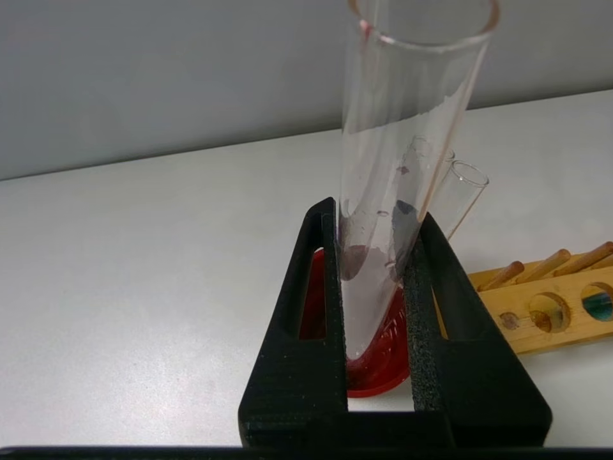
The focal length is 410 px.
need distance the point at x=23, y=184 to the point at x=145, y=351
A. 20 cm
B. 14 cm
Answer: A
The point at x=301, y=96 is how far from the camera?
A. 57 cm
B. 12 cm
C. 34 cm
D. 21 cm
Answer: C
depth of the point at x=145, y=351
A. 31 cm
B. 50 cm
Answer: A
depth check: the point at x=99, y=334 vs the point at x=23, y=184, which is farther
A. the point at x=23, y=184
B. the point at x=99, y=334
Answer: A
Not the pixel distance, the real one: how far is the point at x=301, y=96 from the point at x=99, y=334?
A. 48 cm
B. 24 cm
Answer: B
